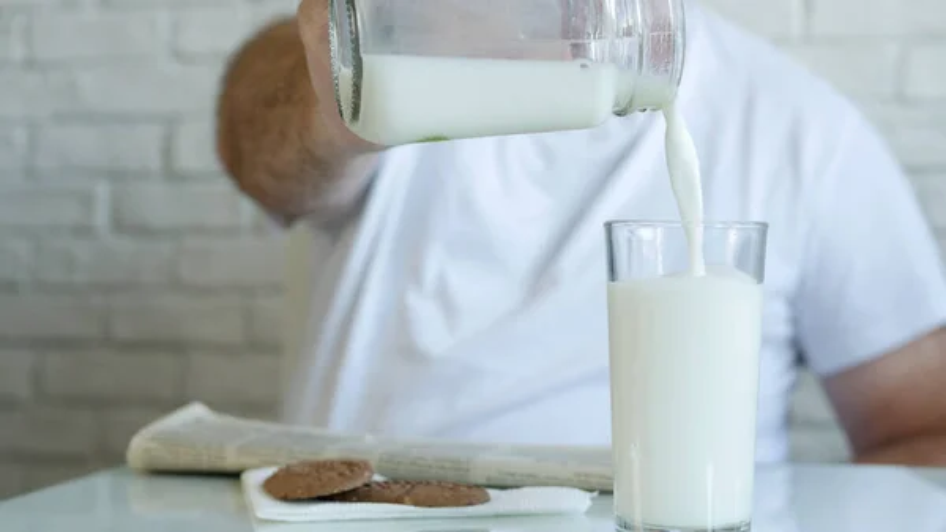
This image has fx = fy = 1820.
how long the cookie at (x=415, y=494) is? Answer in a sentence.

It's 7.4 centimeters long.

For this image, determine the depth of the cookie at (x=415, y=494). Tell me briefly.

81.8 centimeters from the camera.

What is the maximum extent of the glass rim? Tell me briefly.

6.7 centimeters.

How much distance separates the camera from the glass rim? Answer in a sentence.

It's about 74.4 centimeters away.

